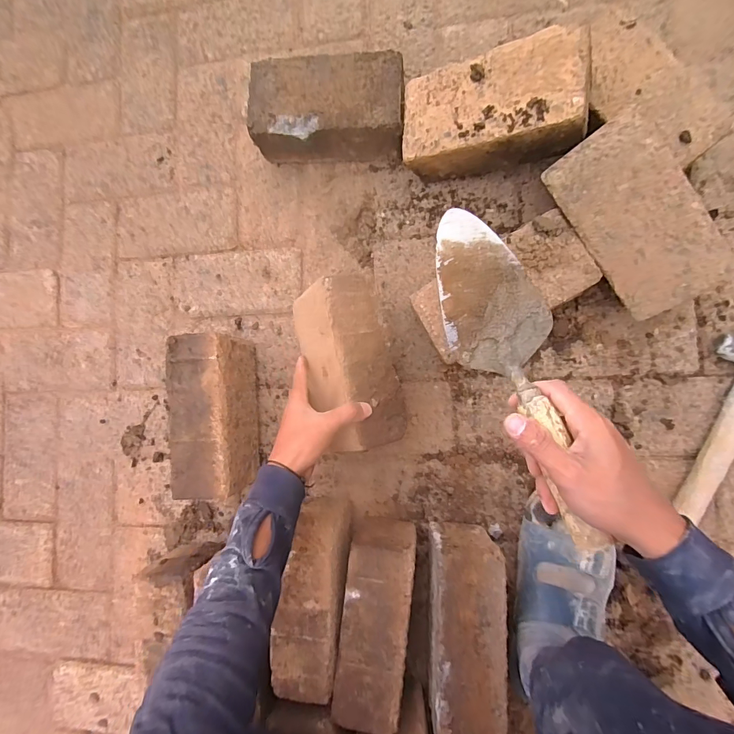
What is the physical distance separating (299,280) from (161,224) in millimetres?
262

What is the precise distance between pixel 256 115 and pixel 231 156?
117 mm

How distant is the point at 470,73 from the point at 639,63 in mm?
201

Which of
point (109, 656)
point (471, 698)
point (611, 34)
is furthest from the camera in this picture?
point (109, 656)

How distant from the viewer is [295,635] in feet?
1.488

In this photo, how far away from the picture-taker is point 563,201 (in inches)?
17.36

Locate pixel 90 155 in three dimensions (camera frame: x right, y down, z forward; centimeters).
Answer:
(-48.1, -36.9, 66.8)

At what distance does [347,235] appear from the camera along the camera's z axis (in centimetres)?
57.7

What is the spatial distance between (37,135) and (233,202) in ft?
1.363

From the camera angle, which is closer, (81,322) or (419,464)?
(419,464)

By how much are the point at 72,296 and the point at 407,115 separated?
613 millimetres

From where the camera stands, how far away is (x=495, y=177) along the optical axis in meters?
0.554

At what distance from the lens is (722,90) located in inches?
20.45

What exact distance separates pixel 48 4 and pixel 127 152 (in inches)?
13.13

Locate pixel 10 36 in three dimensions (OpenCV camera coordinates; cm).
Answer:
(-65.2, -60.4, 70.0)

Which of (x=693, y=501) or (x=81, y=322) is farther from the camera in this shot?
(x=81, y=322)

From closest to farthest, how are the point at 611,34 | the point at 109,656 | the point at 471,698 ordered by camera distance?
the point at 471,698
the point at 611,34
the point at 109,656

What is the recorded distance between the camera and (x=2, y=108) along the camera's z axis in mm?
701

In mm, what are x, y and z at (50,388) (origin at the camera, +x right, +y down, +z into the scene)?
(-540, 37, 654)

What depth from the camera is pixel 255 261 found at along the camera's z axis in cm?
60.1

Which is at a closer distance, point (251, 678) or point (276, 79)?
point (251, 678)

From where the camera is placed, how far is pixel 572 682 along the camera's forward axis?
29.3 cm

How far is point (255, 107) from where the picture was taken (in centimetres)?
52.7
